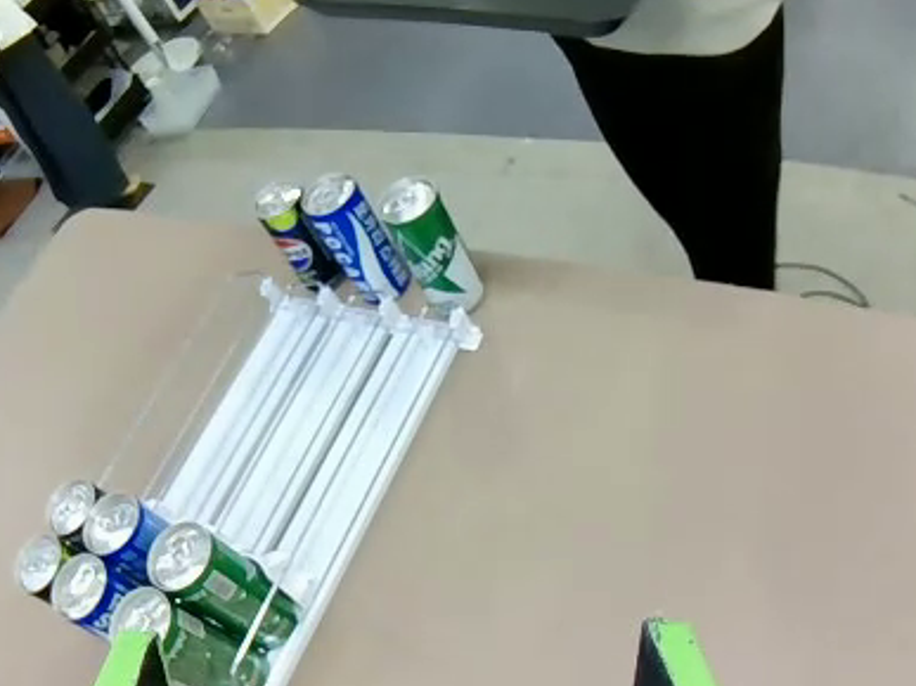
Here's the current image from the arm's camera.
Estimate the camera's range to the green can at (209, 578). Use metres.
0.553 metres

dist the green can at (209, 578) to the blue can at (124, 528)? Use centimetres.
8.7 centimetres

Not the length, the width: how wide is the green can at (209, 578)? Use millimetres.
52 millimetres

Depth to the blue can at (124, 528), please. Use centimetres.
59.1 centimetres

